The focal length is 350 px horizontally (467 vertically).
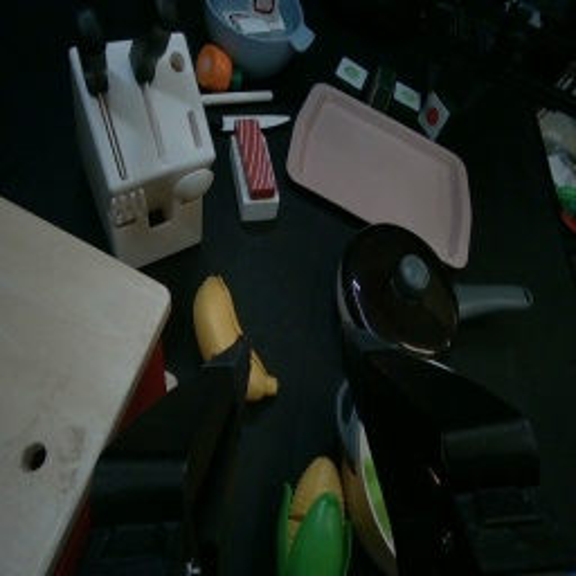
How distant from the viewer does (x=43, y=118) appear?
0.332 meters

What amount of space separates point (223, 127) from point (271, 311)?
0.554 ft

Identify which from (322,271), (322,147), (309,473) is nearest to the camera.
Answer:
(309,473)

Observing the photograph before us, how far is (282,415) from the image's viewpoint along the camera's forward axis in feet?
0.912

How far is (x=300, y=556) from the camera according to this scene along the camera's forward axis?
20.6cm

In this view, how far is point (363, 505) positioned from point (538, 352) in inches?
10.48

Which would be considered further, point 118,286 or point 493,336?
point 493,336

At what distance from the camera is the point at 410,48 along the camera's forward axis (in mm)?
531

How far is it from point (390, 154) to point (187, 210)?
262mm

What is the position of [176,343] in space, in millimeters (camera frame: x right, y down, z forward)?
(-89, 31, 280)

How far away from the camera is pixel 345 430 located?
232 millimetres

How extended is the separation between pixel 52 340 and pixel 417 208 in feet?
1.191

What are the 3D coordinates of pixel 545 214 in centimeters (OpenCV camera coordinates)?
(33.6, -7.4, 45.7)

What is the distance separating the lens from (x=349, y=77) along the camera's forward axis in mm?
458

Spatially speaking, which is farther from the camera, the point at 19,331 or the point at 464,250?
the point at 464,250

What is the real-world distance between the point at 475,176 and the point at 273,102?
268 millimetres

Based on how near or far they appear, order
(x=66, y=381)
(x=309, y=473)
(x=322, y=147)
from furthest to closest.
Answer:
1. (x=322, y=147)
2. (x=309, y=473)
3. (x=66, y=381)

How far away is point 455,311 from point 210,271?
0.216 meters

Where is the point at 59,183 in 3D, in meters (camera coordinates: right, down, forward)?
(-0.204, -0.071, 0.310)

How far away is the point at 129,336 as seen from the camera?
0.538 feet

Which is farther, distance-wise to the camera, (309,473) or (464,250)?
(464,250)

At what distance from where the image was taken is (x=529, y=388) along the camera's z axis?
0.343 meters

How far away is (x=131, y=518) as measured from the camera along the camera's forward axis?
68 millimetres
